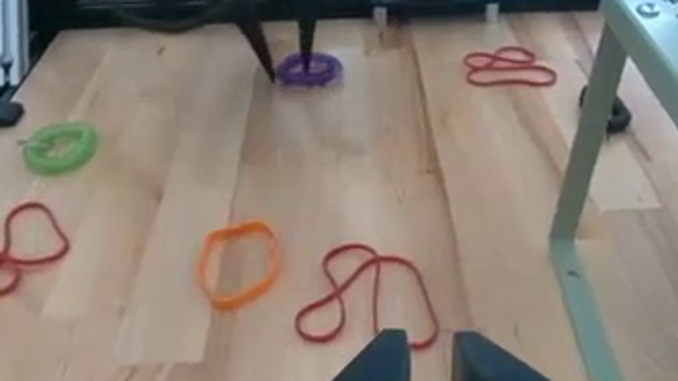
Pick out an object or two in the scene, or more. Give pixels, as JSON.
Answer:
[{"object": "green band", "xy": [58, 145]}, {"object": "orange band", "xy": [241, 263]}, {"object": "red twisted band", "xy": [377, 259]}]

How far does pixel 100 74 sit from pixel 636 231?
44.3cm

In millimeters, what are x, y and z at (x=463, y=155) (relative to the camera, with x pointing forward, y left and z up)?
(459, -87, 24)

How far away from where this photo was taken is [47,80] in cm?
57.6

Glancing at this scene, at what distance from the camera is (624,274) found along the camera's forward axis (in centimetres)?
36.0

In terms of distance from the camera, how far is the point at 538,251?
37.8 centimetres

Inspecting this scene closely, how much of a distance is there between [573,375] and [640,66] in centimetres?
14.8

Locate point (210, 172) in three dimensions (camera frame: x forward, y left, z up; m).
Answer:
(0.457, 0.086, 0.012)

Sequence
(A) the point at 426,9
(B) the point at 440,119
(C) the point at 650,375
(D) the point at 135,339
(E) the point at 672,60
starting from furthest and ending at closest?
(A) the point at 426,9 > (B) the point at 440,119 > (D) the point at 135,339 > (C) the point at 650,375 > (E) the point at 672,60

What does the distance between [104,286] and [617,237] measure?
11.80 inches

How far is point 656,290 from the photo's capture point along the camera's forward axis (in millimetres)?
349

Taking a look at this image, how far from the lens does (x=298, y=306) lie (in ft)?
1.16

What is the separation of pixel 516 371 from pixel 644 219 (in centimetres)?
35.3

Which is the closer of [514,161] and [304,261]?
[304,261]

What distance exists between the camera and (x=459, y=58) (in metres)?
0.58

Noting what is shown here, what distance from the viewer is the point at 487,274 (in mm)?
366

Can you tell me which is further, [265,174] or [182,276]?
[265,174]

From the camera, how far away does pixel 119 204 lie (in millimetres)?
432
